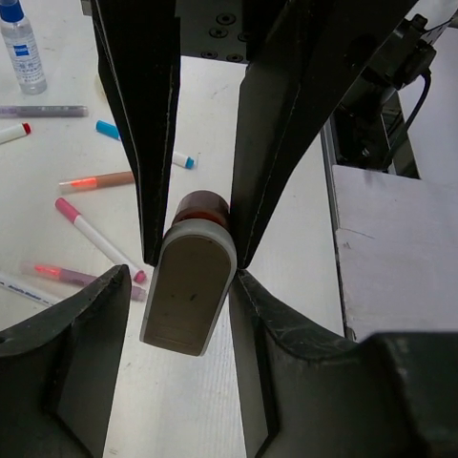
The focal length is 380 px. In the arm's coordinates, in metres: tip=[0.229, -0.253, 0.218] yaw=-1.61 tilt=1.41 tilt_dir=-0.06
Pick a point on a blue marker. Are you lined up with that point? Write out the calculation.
Blue marker: at (104, 128)
Where the gripper would land if lowered vertically: (177, 274)
Offset right in the image ≈ -0.077 m
Offset up in the image ≈ 0.261 m
Image right, in the arm's axes = (cos(yaw), sin(yaw)) = (cos(-1.61), sin(-1.61)) = (-0.039, -0.999)
Image up, in the arm's axes = (-sin(yaw), cos(yaw)) = (0.999, -0.039)
Move = offset right · image right + offset up · image up = -0.077 · (-0.039, -0.999) + 0.261 · (0.999, -0.039) = (0.264, 0.067) m
Target = tip + move = (0.229, -0.253) + (0.264, 0.067) = (0.493, -0.186) m
Length of the move = √(0.264² + 0.067²) = 0.272 m
Lined up (within 0.02 m)? 0.272 ≥ 0.02, so no
